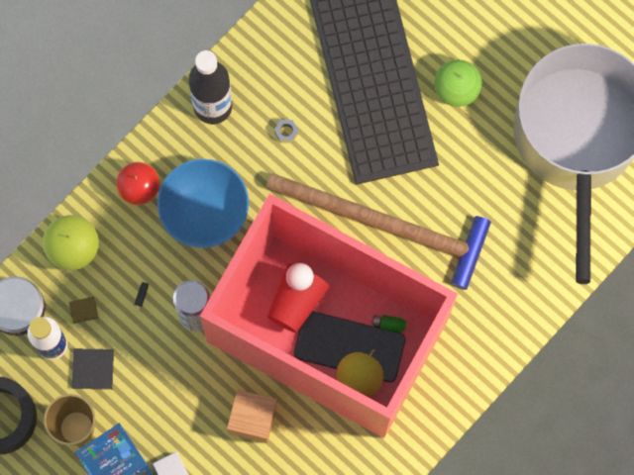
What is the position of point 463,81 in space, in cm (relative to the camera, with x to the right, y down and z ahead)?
(21.9, -23.4, 316.8)

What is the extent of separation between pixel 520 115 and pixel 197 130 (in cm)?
49.4

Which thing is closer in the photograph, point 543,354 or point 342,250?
point 342,250

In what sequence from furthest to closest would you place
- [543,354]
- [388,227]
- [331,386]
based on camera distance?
[543,354] → [388,227] → [331,386]

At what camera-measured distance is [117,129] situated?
13.618 feet

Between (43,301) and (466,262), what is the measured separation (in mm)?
631

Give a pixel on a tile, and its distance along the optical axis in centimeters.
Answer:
(92,368), 313.1 centimeters

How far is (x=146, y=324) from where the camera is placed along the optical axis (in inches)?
124.09

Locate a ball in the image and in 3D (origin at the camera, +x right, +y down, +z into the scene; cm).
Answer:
(299, 276), at (-2.5, 5.7, 305.5)

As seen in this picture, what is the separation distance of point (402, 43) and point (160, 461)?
2.418 feet

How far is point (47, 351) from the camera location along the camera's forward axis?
3.067m

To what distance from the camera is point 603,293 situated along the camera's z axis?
408.6cm

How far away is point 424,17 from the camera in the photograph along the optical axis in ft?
10.689

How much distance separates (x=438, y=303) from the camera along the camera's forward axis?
3011 millimetres

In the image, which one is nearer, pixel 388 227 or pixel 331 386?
pixel 331 386

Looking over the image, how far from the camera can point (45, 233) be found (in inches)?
123.15

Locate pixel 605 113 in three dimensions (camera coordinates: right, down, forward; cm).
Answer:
(44.1, -19.0, 322.2)

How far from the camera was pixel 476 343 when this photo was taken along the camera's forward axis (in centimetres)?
314.8

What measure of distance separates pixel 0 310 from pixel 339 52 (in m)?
0.645
